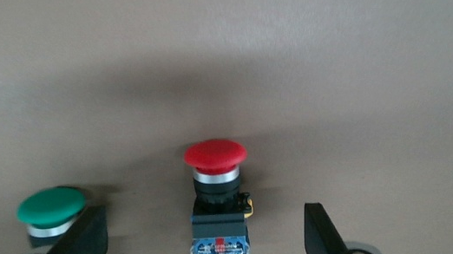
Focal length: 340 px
<question>For an observer opposite the camera and looking at it, does the red button near <215, 208> appear to the left of the same-shaped green-capped button near <50, 213>?
a. no b. yes</question>
<answer>b.</answer>
<question>If this image were rotated 180 degrees, on which side of the same-shaped green-capped button near <50, 213> would the red button near <215, 208> be, right or left?
a. left b. right</question>
<answer>a.</answer>
